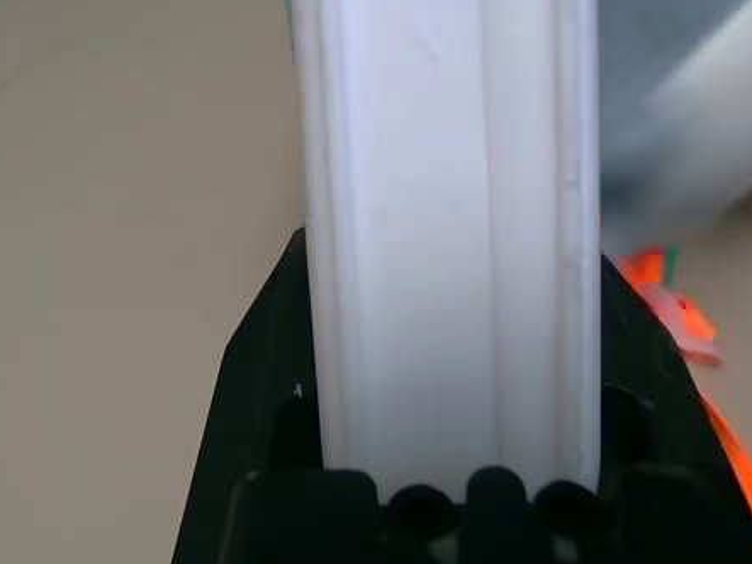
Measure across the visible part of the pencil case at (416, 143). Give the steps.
True span ≈ 2.8 cm
Edge pixels: (304, 147), (596, 138)
Span in the image = √((596 - 304)² + (147 - 138)²) = 292 px
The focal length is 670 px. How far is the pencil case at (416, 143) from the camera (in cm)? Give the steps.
Depth = focal length · true span / span in the image = 670 · 2.8 / 292 = 6.4 cm
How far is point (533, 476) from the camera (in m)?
0.068
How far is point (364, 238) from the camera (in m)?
0.065
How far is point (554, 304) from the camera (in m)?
0.066
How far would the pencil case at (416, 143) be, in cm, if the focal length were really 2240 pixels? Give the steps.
Depth = focal length · true span / span in the image = 2240 · 2.8 / 292 = 21.5 cm
